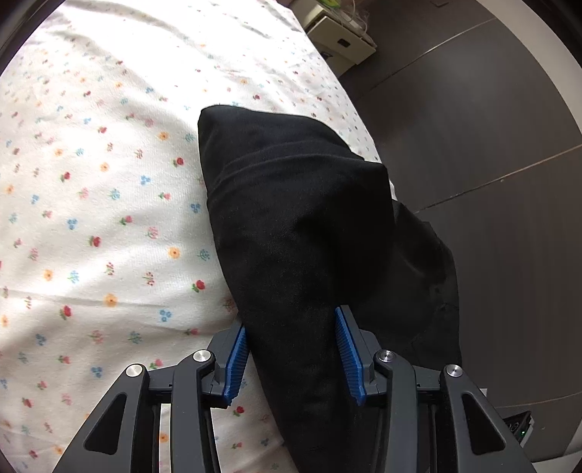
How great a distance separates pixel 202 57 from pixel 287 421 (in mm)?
363

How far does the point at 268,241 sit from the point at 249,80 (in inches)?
9.44

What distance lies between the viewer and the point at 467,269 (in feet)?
2.547

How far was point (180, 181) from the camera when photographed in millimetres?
167

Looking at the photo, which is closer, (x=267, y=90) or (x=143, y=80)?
(x=143, y=80)

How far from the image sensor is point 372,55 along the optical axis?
920 mm

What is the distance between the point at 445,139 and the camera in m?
0.774

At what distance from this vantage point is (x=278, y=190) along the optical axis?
0.399ft

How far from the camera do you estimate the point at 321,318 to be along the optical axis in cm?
11.2

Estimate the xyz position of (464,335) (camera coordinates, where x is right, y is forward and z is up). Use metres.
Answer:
(0.800, 0.787, -0.441)

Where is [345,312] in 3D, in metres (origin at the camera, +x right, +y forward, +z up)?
(0.027, 0.112, -0.038)

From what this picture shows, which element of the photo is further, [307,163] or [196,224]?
[196,224]

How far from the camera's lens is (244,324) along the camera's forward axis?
0.363 ft

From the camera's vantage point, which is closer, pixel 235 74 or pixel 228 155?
pixel 228 155

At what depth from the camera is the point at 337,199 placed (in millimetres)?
128

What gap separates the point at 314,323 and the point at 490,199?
972mm

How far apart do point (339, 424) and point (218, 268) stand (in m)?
0.137

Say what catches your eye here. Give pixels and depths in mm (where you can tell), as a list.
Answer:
- dark floor [483, 145]
- floral bedsheet [100, 198]: 126 mm
- black garment [299, 229]: 117 mm
